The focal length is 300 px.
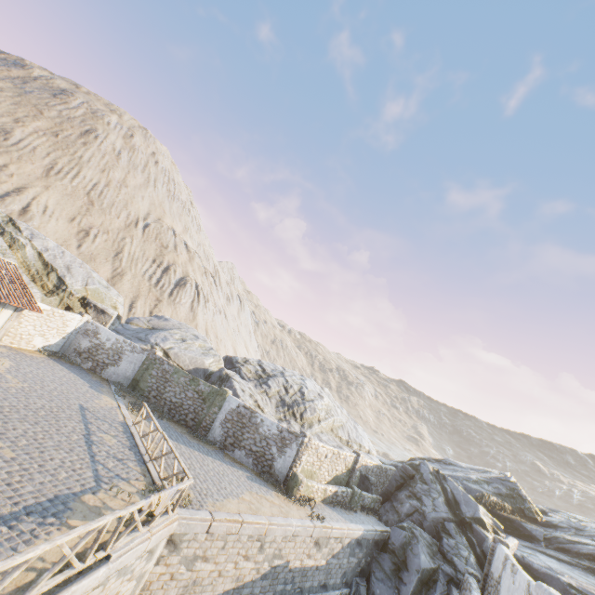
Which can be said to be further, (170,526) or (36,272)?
(36,272)

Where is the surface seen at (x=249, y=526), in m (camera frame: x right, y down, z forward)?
(-1.88, 9.00, 11.68)

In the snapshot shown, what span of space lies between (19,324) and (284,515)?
61.9ft

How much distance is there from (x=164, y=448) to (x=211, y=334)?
42.0 meters

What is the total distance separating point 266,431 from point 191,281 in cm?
4256

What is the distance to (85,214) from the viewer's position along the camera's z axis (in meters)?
47.1

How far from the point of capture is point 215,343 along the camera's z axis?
52.4 m

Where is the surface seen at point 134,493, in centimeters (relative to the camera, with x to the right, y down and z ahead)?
(-552, 662, 1007)

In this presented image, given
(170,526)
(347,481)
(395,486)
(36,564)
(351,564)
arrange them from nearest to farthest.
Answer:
1. (36,564)
2. (170,526)
3. (351,564)
4. (347,481)
5. (395,486)

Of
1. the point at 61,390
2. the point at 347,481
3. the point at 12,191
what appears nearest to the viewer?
the point at 61,390

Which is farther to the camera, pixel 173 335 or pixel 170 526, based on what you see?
pixel 173 335

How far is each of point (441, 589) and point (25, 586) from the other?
18.7 metres

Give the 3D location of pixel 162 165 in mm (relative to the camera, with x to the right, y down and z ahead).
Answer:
(-35693, -34712, 78500)

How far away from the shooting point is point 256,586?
1226 cm

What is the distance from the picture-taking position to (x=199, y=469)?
1430 centimetres

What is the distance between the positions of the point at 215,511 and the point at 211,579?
7.69 ft

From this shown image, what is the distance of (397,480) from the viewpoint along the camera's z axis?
890 inches

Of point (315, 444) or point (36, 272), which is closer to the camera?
point (315, 444)

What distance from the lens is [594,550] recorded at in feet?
62.9

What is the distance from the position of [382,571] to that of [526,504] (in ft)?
49.3

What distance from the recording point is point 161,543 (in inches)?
372

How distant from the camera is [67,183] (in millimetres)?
47750

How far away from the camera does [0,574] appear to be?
5676 mm
